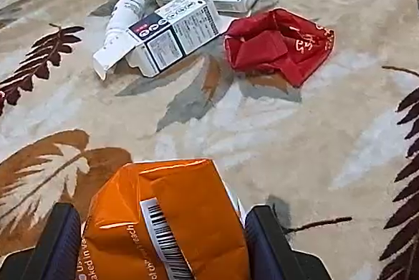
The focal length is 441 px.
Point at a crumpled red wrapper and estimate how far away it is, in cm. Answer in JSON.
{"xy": [279, 48], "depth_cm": 32.7}
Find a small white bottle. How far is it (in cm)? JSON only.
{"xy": [125, 15], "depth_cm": 42.5}
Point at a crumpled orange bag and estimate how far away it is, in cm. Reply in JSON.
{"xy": [161, 264], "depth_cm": 11.1}
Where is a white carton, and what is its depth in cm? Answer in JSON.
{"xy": [179, 37], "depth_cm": 38.1}
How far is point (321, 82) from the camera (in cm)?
31.2
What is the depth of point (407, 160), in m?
0.236
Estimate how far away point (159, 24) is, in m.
0.379
